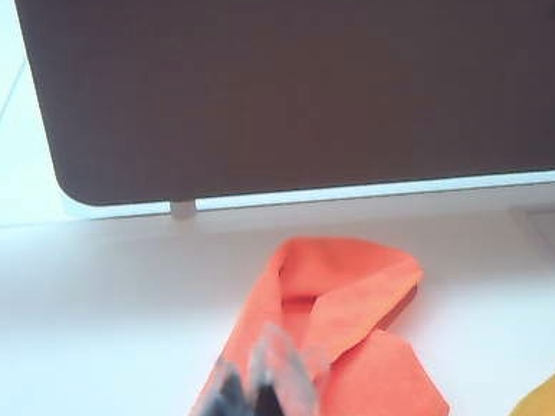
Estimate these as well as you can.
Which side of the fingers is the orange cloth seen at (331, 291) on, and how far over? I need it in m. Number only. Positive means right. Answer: 0.022
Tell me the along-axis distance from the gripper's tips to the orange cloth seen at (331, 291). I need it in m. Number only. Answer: 0.310
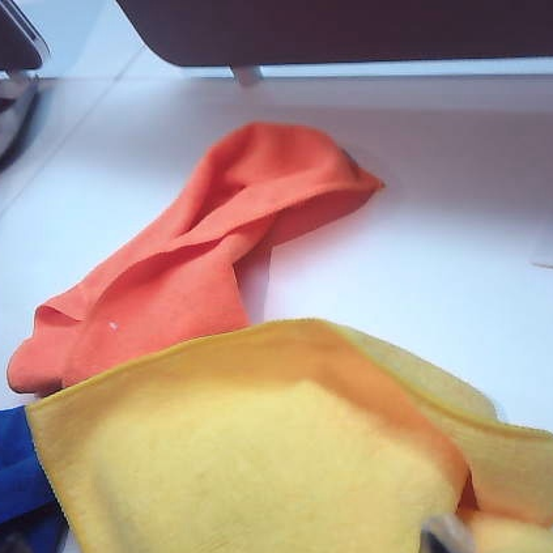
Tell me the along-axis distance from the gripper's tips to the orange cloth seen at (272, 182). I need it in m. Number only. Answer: 0.319
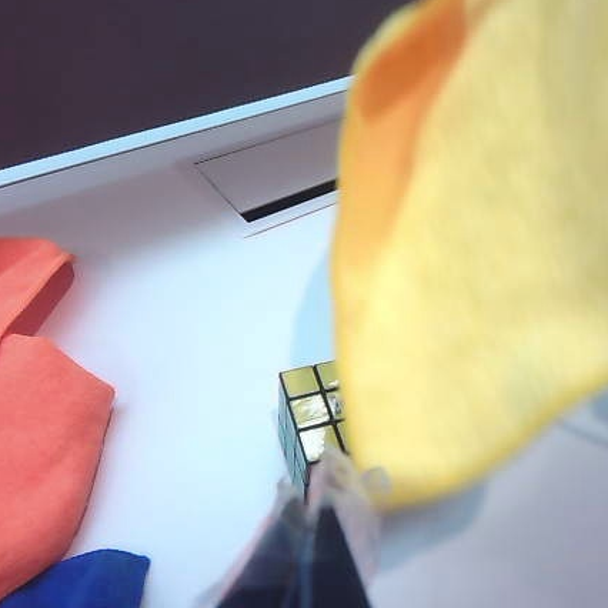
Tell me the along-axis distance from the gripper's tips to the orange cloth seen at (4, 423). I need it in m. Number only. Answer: 0.189
